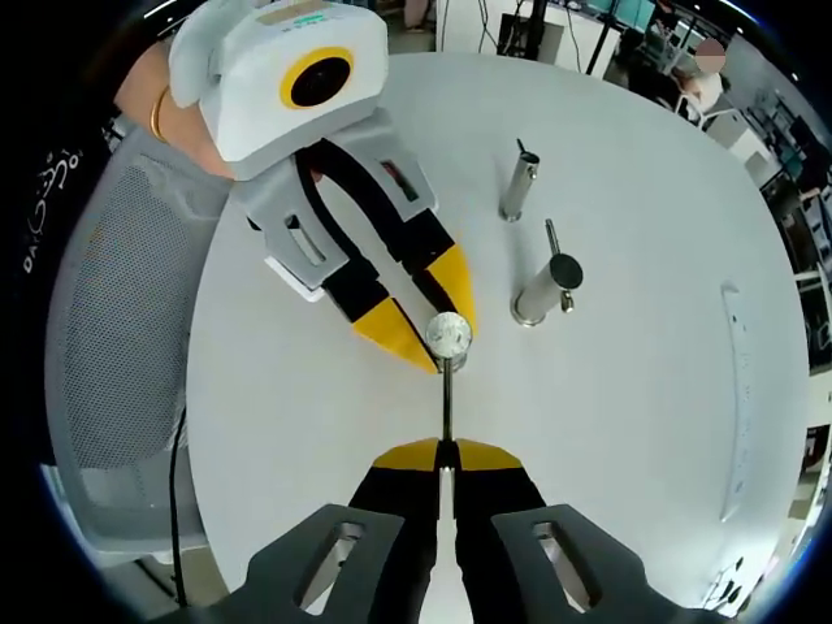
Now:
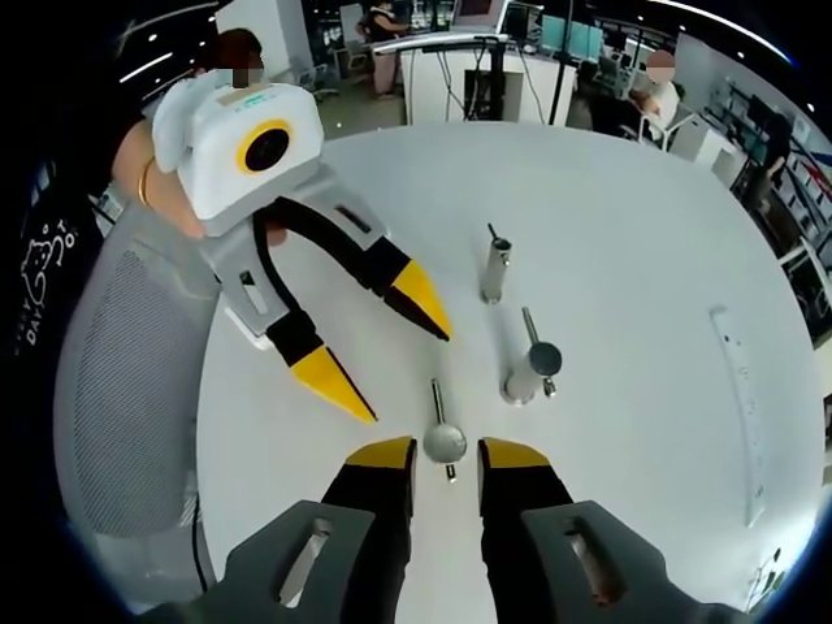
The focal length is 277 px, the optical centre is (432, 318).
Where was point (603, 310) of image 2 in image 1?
[620, 252]
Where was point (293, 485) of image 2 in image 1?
[287, 390]
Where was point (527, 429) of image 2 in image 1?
[533, 352]
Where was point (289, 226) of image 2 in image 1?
moved
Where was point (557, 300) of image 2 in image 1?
[576, 232]
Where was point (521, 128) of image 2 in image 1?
[559, 72]
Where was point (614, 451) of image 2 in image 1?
[614, 395]
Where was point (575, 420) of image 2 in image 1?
[581, 353]
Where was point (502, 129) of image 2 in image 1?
[539, 70]
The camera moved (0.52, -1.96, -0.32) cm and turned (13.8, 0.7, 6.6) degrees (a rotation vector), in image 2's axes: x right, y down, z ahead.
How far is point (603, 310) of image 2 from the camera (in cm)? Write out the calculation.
Same point in image 1: (620, 252)
Lens distortion: too large to triangulate
Depth by eye ≈ 21.5 cm
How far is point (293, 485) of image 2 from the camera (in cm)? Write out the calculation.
Same point in image 1: (287, 390)
Lens distortion: too large to triangulate
Depth by eye ≈ 15.7 cm
